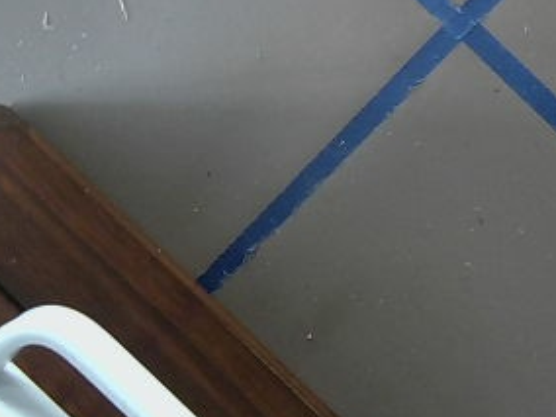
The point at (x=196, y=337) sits 363mm from the camera.
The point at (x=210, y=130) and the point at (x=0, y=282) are 124mm apart.
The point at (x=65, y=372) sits 282mm from the camera.
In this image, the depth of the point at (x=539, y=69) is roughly 353mm.
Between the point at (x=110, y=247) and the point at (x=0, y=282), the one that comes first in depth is the point at (x=0, y=282).
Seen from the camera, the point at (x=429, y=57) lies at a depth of 362mm.
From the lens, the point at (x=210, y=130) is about 388mm away.
